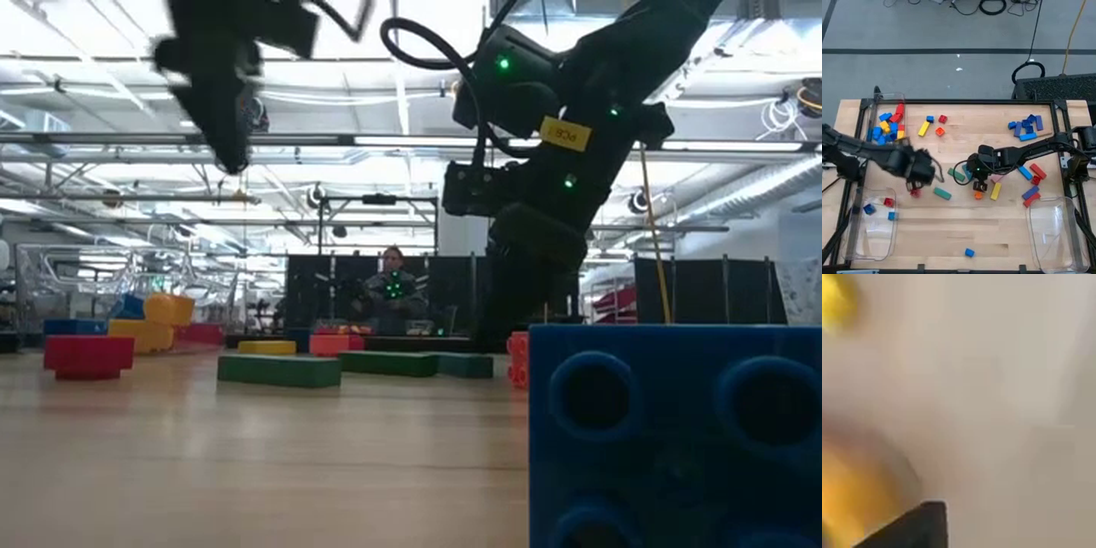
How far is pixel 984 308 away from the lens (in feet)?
0.920

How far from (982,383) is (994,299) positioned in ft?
0.137

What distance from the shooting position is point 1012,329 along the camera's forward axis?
27.5 centimetres

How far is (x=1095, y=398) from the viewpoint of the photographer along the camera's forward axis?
0.848 feet

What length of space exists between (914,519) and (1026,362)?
0.605 ft

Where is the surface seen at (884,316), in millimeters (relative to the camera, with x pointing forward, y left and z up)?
(310, 38, 49)

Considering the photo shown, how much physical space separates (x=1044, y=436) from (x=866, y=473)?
0.301 feet

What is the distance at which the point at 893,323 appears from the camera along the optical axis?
1.009 ft

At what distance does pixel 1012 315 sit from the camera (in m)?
0.274

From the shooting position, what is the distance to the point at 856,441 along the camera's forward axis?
331mm

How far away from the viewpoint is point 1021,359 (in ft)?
0.899

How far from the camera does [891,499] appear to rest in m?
0.308

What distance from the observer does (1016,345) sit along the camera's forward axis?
27.5cm

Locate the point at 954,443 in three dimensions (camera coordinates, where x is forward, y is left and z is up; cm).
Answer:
(30.0, 0.2, -1.7)

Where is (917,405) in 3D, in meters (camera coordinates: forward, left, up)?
(0.307, 0.021, 0.003)
